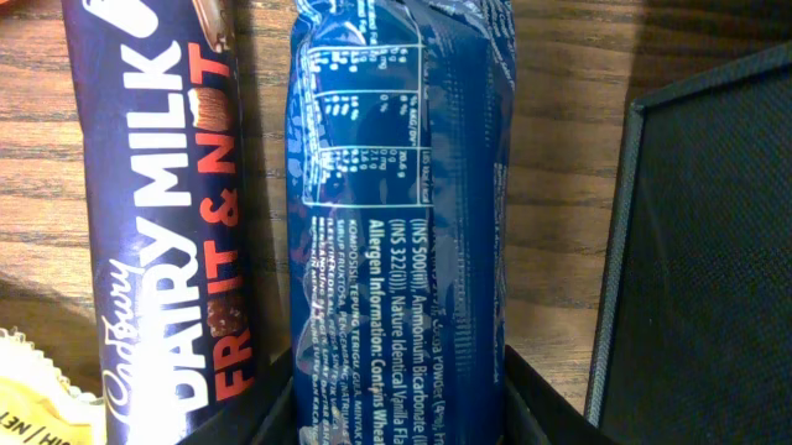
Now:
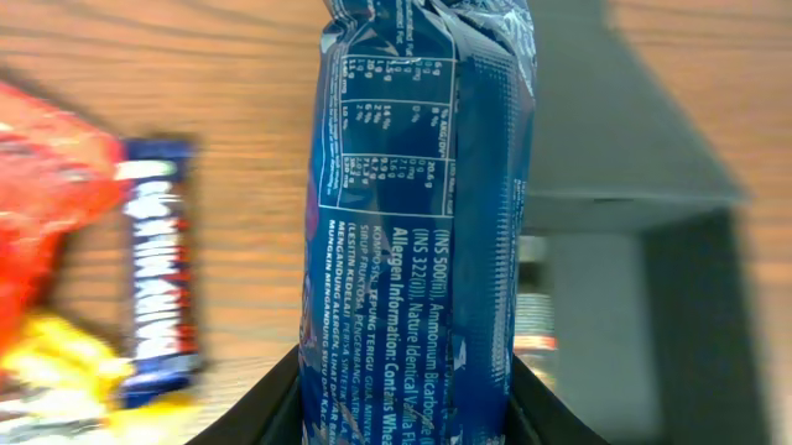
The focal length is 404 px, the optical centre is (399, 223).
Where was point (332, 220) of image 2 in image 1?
moved
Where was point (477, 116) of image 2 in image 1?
moved
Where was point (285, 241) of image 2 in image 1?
hidden
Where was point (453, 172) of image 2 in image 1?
moved
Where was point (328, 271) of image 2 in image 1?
moved
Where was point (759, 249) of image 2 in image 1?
out of view
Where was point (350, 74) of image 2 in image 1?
moved
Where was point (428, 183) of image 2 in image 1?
moved
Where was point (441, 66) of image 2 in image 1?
moved
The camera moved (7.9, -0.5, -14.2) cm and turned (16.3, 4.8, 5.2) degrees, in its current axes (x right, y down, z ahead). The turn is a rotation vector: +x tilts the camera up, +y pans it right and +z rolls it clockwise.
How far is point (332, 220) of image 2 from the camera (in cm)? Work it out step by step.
Match in image 1: it moved, so can't triangulate
Depth by eye ≈ 6.2 cm
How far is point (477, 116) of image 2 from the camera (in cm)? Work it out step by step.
Match in image 1: it moved, so can't triangulate
Depth by eye ≈ 6.3 cm
